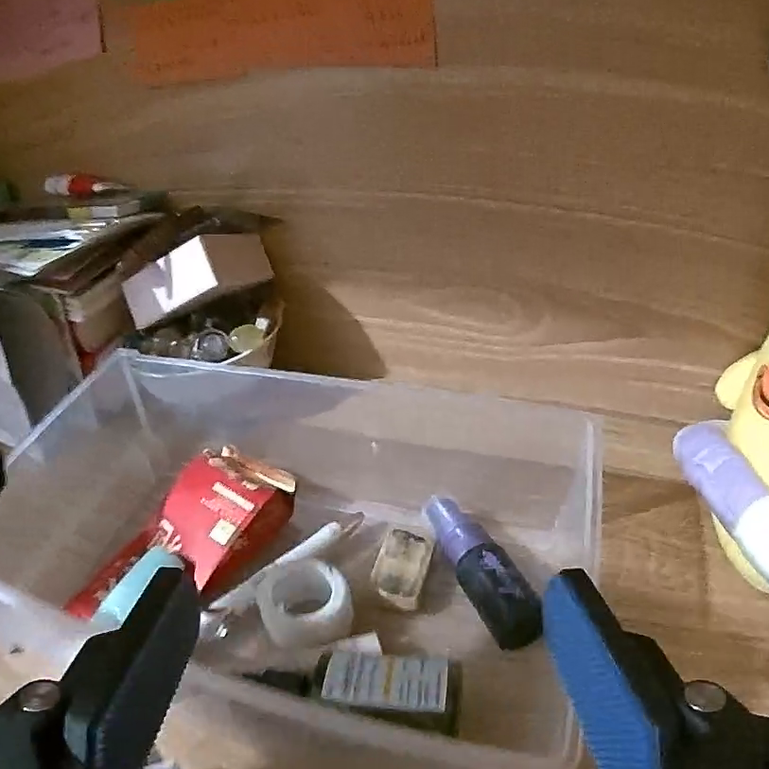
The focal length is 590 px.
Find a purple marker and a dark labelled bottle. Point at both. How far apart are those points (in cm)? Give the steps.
Purple marker: pixel (488, 573), depth ≈ 23.7 cm
Dark labelled bottle: pixel (389, 680), depth ≈ 18.8 cm
Offset in the image plane ≈ 5.0 cm
Depth offset = 23.7 - 18.8 = 4.9 cm
Total distance = √(offset in the image plane² + depth offset²) = √(5.0² + 4.9²) = 7.0 cm
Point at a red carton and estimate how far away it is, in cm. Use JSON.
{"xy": [200, 533], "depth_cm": 27.4}
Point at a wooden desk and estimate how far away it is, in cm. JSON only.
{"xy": [568, 297], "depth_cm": 32.7}
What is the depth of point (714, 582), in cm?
25.1
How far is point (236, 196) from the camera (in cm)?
36.4
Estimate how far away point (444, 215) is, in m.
0.33
